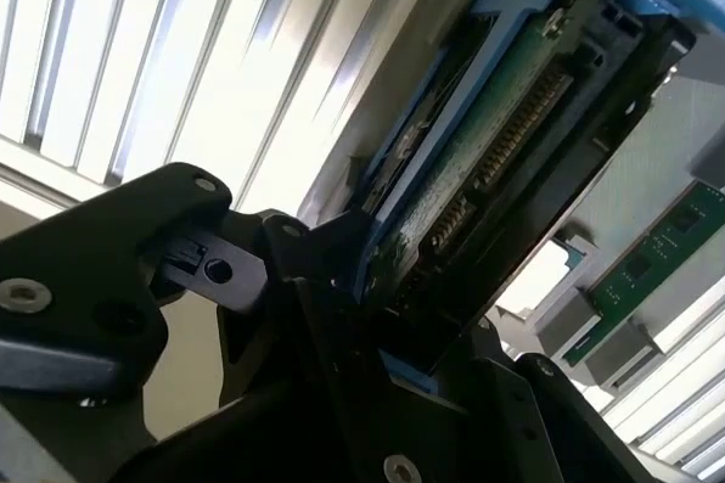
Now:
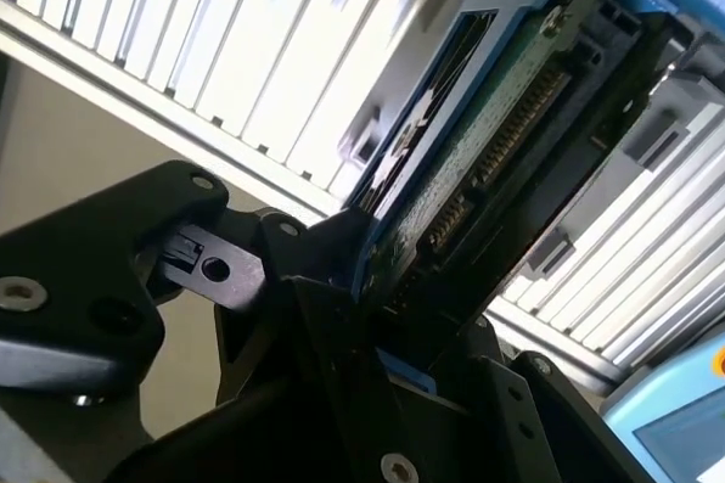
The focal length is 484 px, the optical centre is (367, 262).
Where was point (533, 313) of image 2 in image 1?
hidden
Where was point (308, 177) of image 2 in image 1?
hidden
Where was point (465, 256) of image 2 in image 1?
moved
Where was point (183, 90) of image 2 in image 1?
[50, 141]
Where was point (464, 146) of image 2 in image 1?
moved
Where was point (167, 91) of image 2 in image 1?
[28, 143]
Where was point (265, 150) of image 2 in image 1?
hidden
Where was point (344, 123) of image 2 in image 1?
[302, 182]
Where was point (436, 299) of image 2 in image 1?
moved
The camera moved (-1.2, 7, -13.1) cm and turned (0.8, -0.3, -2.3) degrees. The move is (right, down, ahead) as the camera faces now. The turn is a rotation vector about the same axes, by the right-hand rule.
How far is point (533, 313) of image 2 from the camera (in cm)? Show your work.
In image 1: hidden, so can't triangulate
Estimated depth ≈ 44.4 cm
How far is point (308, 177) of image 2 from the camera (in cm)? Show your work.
In image 1: hidden, so can't triangulate
Estimated depth ≈ 39.5 cm
